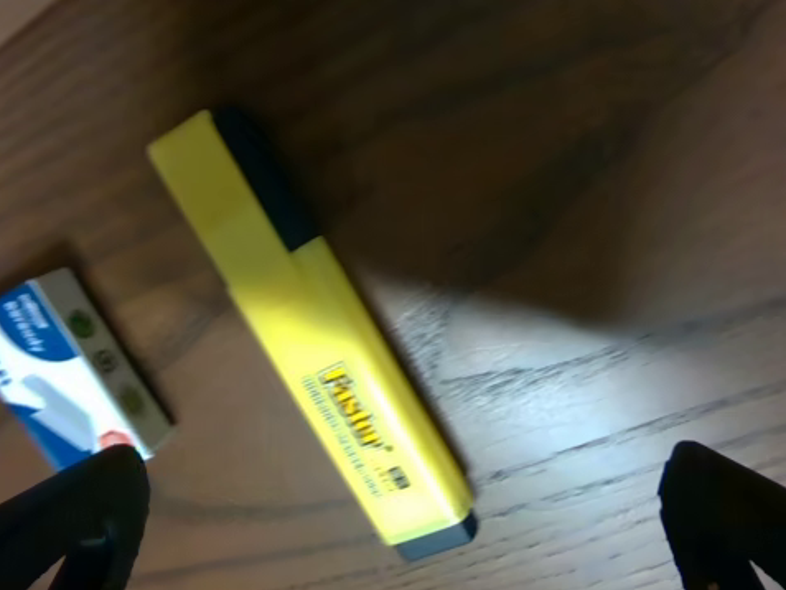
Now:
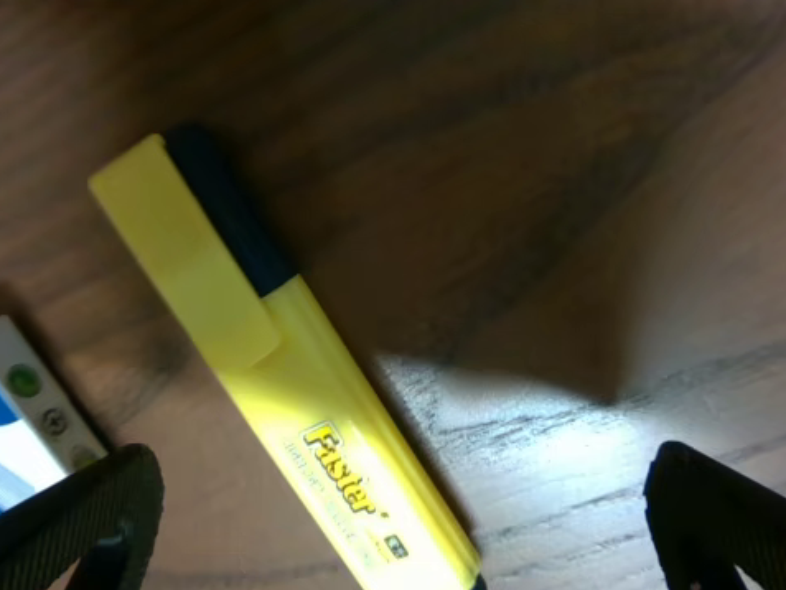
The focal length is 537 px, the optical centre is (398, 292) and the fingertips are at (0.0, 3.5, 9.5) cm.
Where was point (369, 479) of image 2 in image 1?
[377, 417]
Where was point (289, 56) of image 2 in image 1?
[317, 47]
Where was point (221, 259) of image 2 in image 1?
[257, 218]
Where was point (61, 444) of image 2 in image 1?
[111, 380]
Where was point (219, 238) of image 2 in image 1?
[257, 199]
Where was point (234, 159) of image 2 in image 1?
[269, 133]
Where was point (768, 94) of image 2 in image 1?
[733, 86]
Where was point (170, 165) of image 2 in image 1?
[217, 136]
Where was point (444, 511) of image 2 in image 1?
[443, 452]
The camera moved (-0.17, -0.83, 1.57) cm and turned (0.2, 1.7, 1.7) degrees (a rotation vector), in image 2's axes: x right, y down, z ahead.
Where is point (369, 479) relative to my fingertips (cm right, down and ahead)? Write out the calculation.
Same point in image 1: (377, 417)
Lens distortion: small
Corrected for the turn = (377, 417) rotated by (-0.2, -1.7, -1.7) degrees = (365, 420)
Shift in y = 420 - 479 = -59 px
Pixels from centre = 420 - 292 = 128 px
Depth = (focal length * move down - pixels from centre * move ahead) / shift = (537 * (-0.83) - 128 * 1.57) / (-59) = (-445.71 - 200.96) / (-59) = -646.67 / (-59) = 11.0 cm
Right of the camera = (x - centre x) * depth / focal length = (369 - 398) * 11.0 / 537 = -0.6 cm
Down from the camera = (y - centre y) * depth / focal length = (479 - 292) * 11.0 / 537 = 3.8 cm
Offset = (right, down, depth) - fingertips = (-0.6, 3.8, 11.0) - (0.0, 3.5, 9.5) = (-0.6, 0.3, 1.5) cm
Between the fingers? maybe
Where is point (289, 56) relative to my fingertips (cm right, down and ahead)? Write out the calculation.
Same point in image 1: (317, 47)
Lens distortion: small
Corrected for the turn = (317, 47) rotated by (-0.2, -1.7, -1.7) degrees = (294, 51)
Shift in x = 294 - 289 = 5 px, too small to triangulate
Depth by eye ≈ 9.6 cm
Right of the camera = (x - centre x) * depth / focal length = (289 - 398) * 9.6 / 537 = -1.9 cm
Down from the camera = (y - centre y) * depth / focal length = (56 - 292) * 9.6 / 537 = -4.2 cm
Offset = (right, down, depth) - fingertips = (-1.9, -4.2, 9.6) - (0.0, 3.5, 9.5) = (-1.9, -7.7, 0.1) cm
Between the fingers? no
